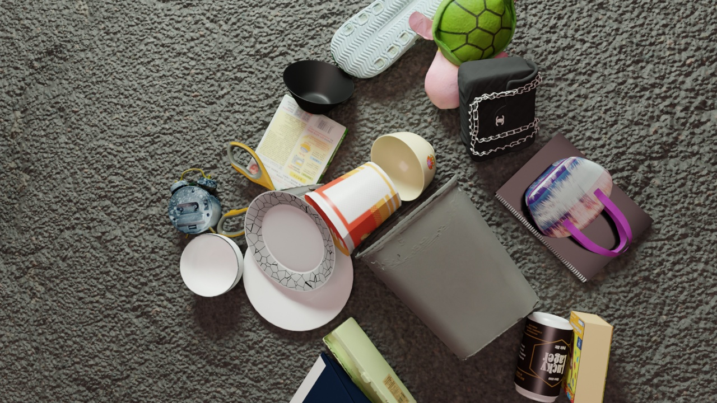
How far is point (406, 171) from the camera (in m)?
0.831
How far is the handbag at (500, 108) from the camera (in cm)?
80.0
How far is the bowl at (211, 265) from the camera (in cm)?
94.0
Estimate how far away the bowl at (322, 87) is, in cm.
90.1
